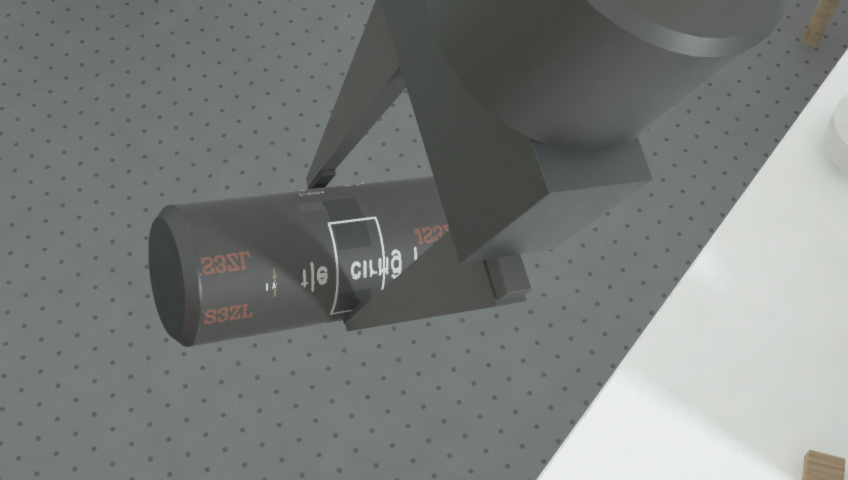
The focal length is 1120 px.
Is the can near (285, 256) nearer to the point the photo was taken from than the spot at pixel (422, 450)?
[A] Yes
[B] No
[A]
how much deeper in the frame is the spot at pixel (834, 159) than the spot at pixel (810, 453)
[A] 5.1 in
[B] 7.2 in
[A]
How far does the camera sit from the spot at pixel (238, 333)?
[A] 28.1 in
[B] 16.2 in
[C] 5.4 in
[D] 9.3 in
[B]
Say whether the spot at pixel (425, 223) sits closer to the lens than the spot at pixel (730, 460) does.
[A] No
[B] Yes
[B]
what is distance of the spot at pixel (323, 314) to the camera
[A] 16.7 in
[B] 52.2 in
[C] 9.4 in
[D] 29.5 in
[A]
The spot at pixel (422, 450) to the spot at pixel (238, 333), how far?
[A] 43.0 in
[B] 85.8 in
[A]
